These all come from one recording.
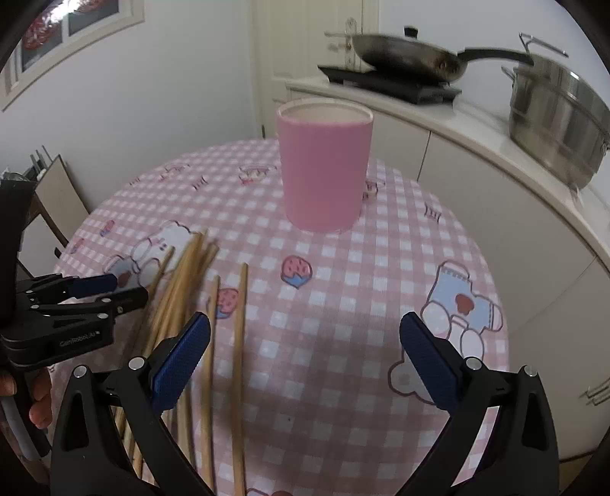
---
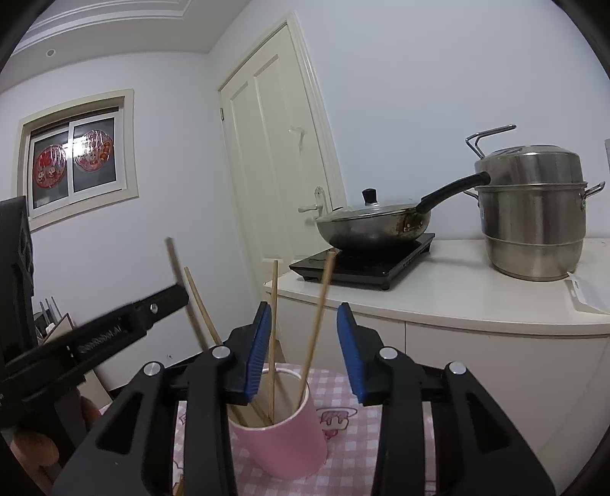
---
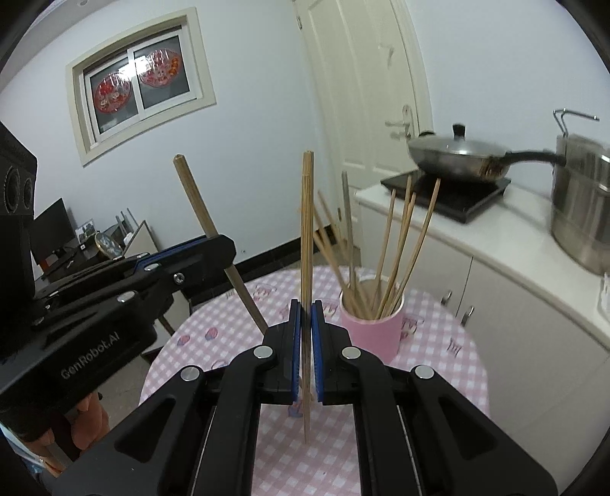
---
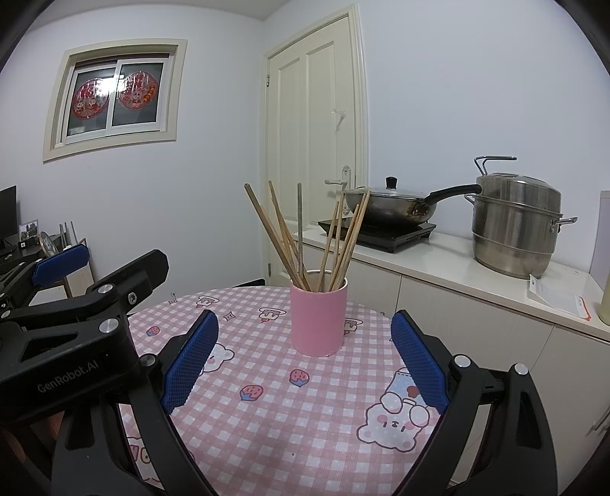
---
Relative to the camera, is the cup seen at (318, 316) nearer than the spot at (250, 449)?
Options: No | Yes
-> No
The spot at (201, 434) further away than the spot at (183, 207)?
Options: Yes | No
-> No
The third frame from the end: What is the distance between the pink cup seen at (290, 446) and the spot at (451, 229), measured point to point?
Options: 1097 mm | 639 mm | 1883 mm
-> 639 mm
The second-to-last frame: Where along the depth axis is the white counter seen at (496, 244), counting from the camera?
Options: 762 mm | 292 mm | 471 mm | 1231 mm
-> 292 mm
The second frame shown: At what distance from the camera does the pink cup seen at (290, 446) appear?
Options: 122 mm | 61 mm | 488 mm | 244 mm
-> 122 mm
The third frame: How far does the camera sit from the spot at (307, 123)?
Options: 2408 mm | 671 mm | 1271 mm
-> 1271 mm
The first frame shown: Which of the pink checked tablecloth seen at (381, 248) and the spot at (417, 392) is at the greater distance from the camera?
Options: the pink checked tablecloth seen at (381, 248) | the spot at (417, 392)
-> the pink checked tablecloth seen at (381, 248)
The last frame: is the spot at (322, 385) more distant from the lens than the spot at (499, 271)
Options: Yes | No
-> No
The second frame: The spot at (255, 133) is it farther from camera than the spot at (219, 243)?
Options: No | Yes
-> No
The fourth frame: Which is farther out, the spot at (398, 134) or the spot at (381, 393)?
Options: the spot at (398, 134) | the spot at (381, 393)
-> the spot at (398, 134)
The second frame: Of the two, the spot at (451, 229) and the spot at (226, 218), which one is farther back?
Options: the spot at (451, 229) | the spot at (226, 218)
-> the spot at (226, 218)
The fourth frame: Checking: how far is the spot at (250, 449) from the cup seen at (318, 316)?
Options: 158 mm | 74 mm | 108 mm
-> 158 mm
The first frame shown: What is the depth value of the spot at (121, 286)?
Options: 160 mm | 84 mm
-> 160 mm
